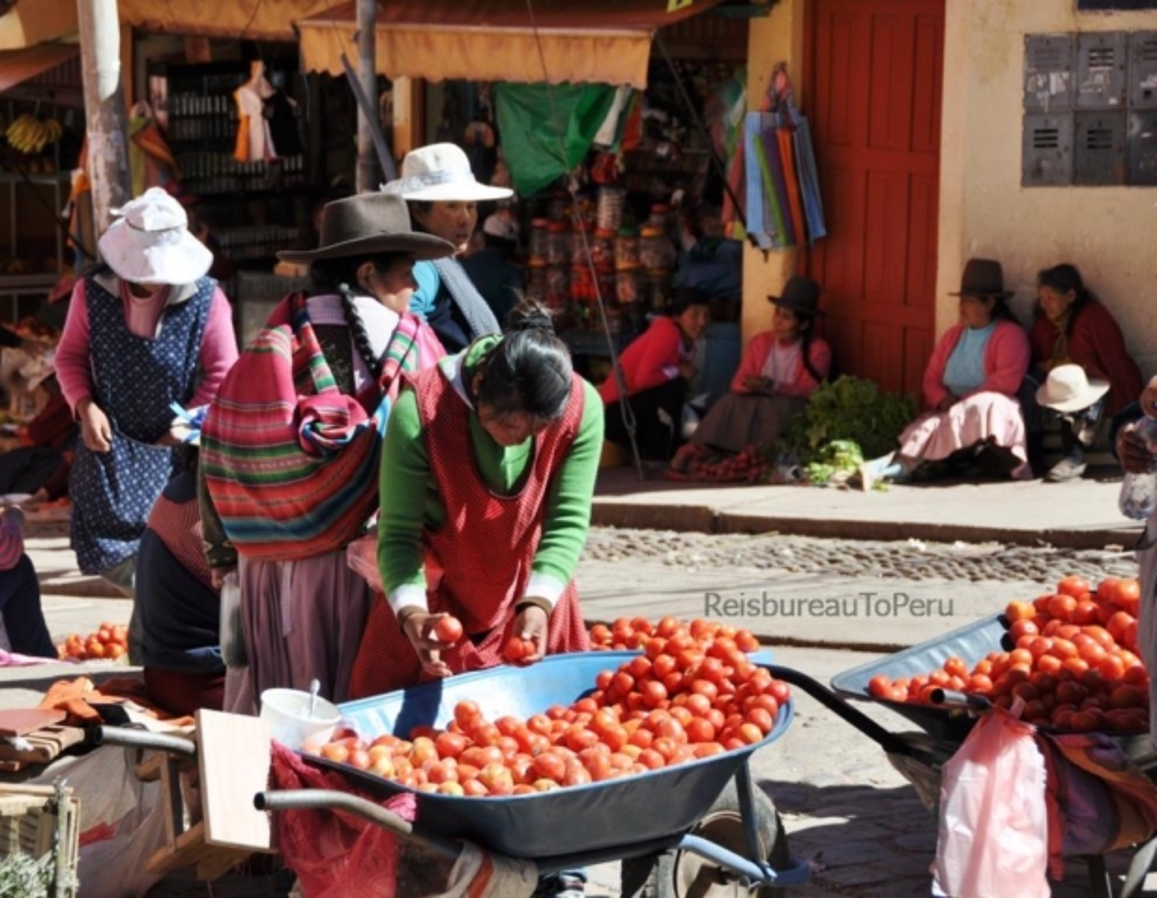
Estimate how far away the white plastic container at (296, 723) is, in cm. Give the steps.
Edges: (260, 716), (341, 716)
Actual size ≈ 18.3 cm
Size in pixels = 341 − 260 = 81 px
Focal length ≈ 2190 px
Distance from the camera = focal length × actual size / size in pixels = 2190 × 18.3 / 81 = 494.8 cm
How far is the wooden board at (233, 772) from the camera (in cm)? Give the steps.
Edges: (234, 714), (235, 849)
Actual size ≈ 28.3 cm
Size in pixels = √((235 − 234)² + (849 − 714)²) = 135 px
Distance from the camera = focal length × actual size / size in pixels = 2190 × 28.3 / 135 = 459.1 cm
